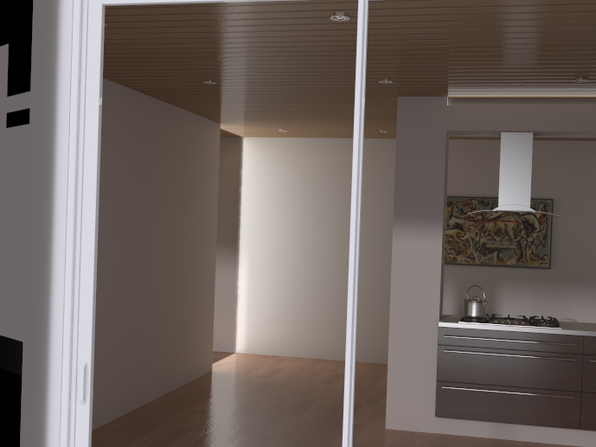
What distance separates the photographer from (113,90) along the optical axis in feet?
20.0

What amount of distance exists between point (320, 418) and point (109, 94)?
3.16m

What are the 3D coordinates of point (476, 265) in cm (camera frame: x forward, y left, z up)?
(886, -208, -48)

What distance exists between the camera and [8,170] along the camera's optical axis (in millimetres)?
3133

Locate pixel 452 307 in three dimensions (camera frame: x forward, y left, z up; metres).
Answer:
(8.95, -1.82, -0.99)

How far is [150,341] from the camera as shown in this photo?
6866mm

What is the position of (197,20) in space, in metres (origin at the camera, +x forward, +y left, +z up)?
(4.10, 0.53, 1.07)

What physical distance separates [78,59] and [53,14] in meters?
0.21

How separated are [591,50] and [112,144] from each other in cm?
360

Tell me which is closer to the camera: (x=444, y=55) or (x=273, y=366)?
(x=444, y=55)

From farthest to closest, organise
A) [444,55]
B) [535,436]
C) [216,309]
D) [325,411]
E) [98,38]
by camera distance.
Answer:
1. [216,309]
2. [325,411]
3. [535,436]
4. [444,55]
5. [98,38]

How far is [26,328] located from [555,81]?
12.8 ft

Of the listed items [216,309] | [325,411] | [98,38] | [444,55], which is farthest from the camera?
[216,309]

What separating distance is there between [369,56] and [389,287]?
476cm

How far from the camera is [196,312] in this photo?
7.92 metres

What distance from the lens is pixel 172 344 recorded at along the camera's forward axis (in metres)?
7.35

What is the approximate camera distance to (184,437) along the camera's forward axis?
5.79 meters

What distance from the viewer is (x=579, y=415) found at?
18.8ft

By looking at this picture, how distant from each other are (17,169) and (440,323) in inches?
150

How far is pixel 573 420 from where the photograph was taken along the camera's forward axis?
227 inches

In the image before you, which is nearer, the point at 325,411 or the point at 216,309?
the point at 325,411

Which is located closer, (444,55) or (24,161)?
(24,161)

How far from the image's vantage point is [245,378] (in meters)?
8.06
